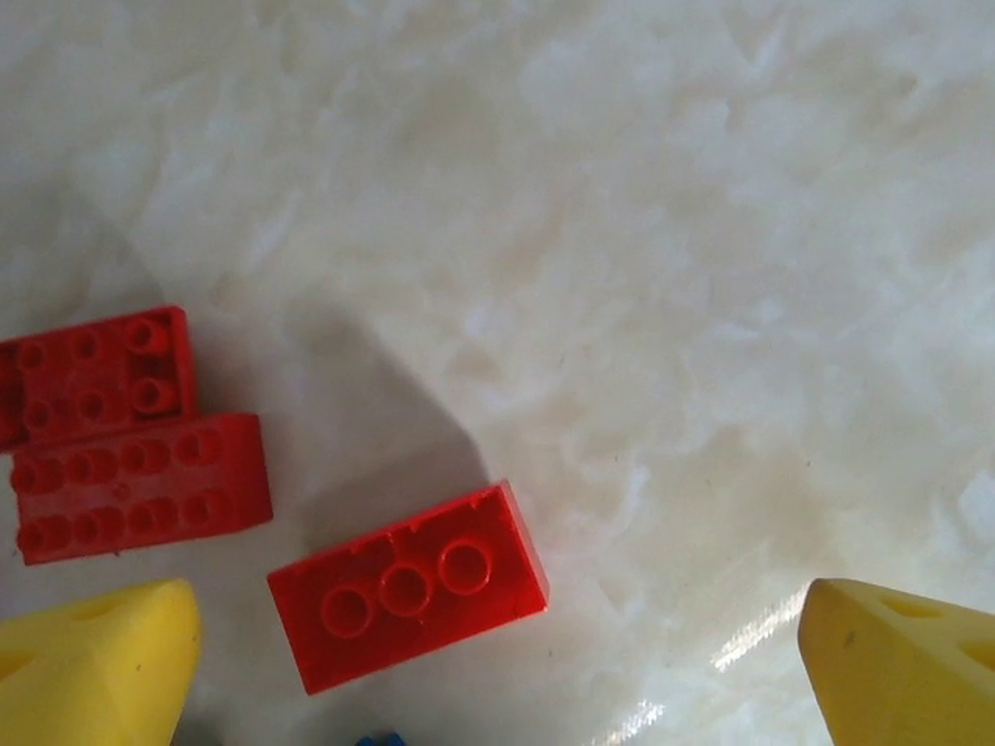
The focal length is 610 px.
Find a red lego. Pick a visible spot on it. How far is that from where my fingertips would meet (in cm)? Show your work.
Where the fingertips would meet: at (501, 610), depth ≈ 9.3 cm
Red lego: at (389, 597), depth ≈ 15.1 cm
Ahead = object depth - fingertip depth = 15.1 - 9.3 = 5.8 cm
Right of the fingertips ≈ -2.7 cm
Down from the fingertips ≈ 1.9 cm
Distance = √(ahead² + right² + down²) = √(5.8² + (-2.7)² + 1.9²) = 6.7 cm
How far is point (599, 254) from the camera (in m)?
0.171
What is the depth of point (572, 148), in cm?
17.4
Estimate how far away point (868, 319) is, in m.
0.161
